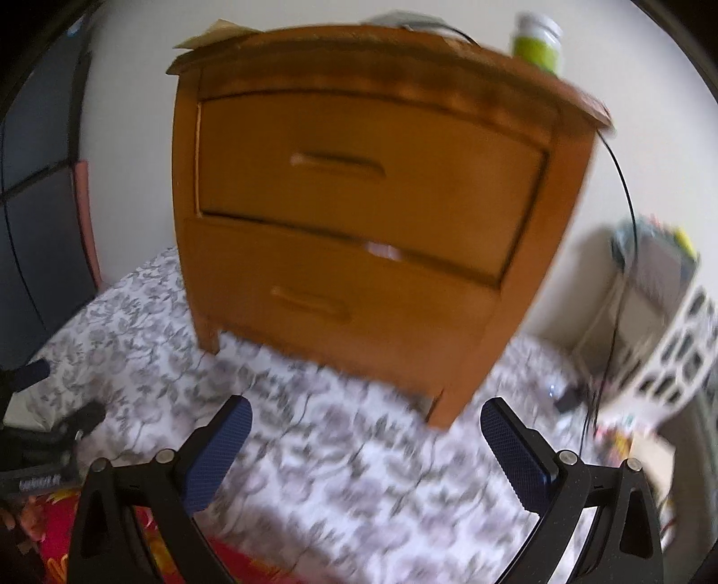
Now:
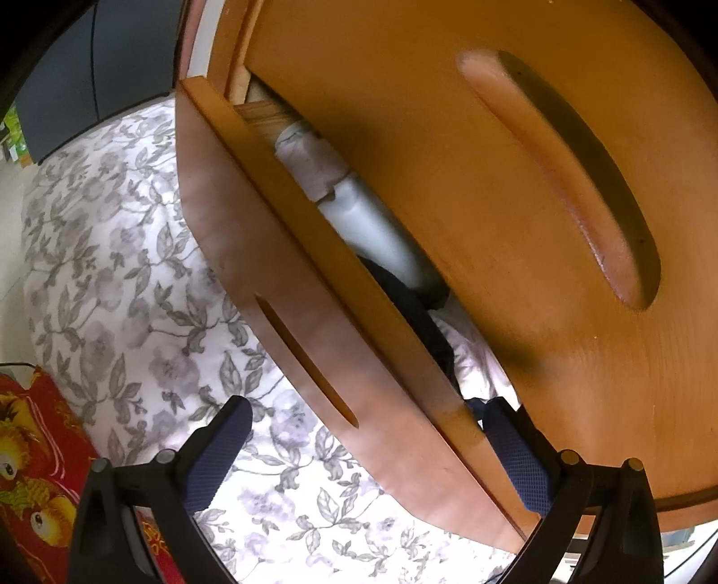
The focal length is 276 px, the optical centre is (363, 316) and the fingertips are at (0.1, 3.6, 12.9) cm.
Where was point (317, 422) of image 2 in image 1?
[350, 415]
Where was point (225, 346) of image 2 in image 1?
[257, 402]
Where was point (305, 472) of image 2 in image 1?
[364, 453]
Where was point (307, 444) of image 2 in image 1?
[353, 432]
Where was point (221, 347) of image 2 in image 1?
[254, 404]
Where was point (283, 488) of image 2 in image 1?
[357, 475]
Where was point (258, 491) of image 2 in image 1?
[340, 487]
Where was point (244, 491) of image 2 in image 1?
[330, 493]
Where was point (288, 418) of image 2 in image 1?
[328, 422]
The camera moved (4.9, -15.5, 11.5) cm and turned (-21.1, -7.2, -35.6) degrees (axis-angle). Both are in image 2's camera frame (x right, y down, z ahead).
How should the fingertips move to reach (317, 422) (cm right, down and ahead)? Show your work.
In image 1: (350, 415)
Lens distortion: small
Corrected for the turn = (350, 415) rotated by (21.1, 7.2, 35.6) degrees = (361, 301)
Shift in y = 301 − 422 = -121 px
Pixels from centre = 301 − 316 = -15 px
Depth = (focal length × move down − pixels from centre × move ahead) ÷ shift = (276 × (-15.5) − (-15) × 11.5) ÷ (-121) = (-4278 − (-172.5)) ÷ (-121) = -4105.5 ÷ (-121) = 33.9 cm
Right of the camera ≈ -6.0 cm
Down from the camera ≈ 14.0 cm
From the fingertips = (right, down, depth) − fingertips = (-6.0, 14.0, 33.9) − (0.1, 3.6, 12.9) = (-6.1, 10.4, 21.0) cm
Between the fingers? no
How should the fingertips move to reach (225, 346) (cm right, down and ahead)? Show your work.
In image 1: (257, 402)
Lens distortion: small
Corrected for the turn = (257, 402) rotated by (21.1, 7.2, 35.6) degrees = (295, 239)
Shift in y = 239 − 346 = -107 px
Pixels from centre = 239 − 316 = -77 px
Depth = (focal length × move down − pixels from centre × move ahead) ÷ shift = (276 × (-15.5) − (-77) × 11.5) ÷ (-107) = (-4278 − (-885.5)) ÷ (-107) = -3392.5 ÷ (-107) = 31.7 cm
Right of the camera ≈ -17.5 cm
Down from the camera ≈ 3.8 cm
From the fingertips = (right, down, depth) − fingertips = (-17.5, 3.8, 31.7) − (0.1, 3.6, 12.9) = (-17.6, 0.2, 18.8) cm
Between the fingers? no
